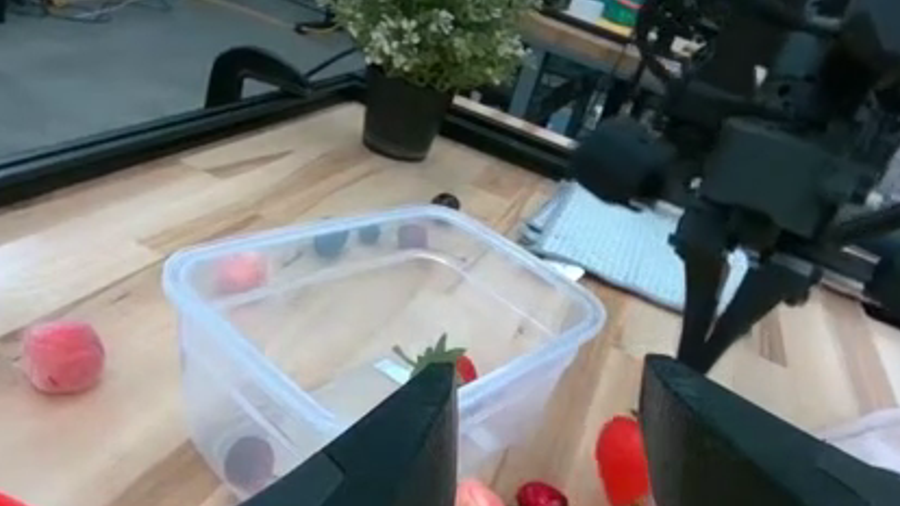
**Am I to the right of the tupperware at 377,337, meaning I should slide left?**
Yes

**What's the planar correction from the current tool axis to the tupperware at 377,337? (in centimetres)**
6.9 left, then 11.7 down

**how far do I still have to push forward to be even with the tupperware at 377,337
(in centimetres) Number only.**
26.0

